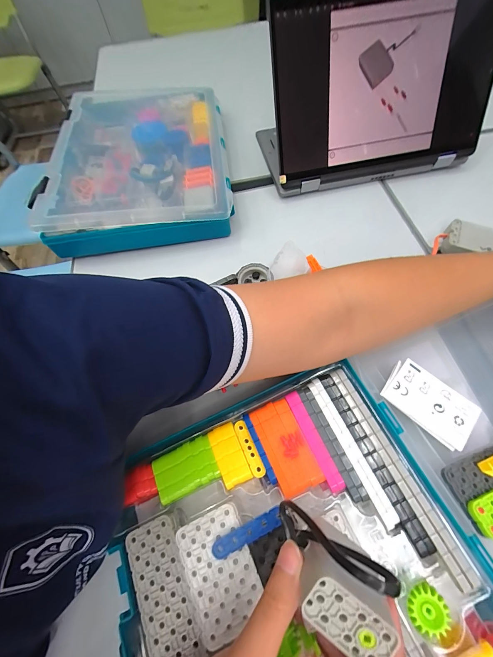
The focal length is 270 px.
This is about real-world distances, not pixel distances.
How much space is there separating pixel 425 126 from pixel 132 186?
41.7cm

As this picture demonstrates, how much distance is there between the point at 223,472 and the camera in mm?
234

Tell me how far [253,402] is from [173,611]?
16.1cm

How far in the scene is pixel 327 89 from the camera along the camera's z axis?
1.066 ft

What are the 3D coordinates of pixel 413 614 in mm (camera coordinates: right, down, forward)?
(117, 200, 187)

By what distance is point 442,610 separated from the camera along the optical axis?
18.6cm

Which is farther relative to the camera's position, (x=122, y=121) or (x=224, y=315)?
(x=122, y=121)

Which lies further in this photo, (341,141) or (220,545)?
(341,141)

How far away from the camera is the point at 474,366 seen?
0.295m

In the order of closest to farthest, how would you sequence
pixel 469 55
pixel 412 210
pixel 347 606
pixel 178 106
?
pixel 347 606 < pixel 469 55 < pixel 412 210 < pixel 178 106

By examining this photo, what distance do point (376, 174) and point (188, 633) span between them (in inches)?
21.63

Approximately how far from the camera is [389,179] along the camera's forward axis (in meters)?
0.411

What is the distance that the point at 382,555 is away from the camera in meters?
0.202

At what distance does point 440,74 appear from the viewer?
332 millimetres

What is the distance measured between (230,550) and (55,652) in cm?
17.3

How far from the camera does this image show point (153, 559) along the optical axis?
0.692ft

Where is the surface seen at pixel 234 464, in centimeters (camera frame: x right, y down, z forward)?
(-1.0, 11.9, 23.6)

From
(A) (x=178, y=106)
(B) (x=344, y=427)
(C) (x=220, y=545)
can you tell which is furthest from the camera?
(A) (x=178, y=106)

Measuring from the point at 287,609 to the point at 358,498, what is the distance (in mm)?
102

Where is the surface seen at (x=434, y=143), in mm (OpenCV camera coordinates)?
(263, -259, 377)

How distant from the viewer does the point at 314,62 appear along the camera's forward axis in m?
0.301

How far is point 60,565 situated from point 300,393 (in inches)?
8.67
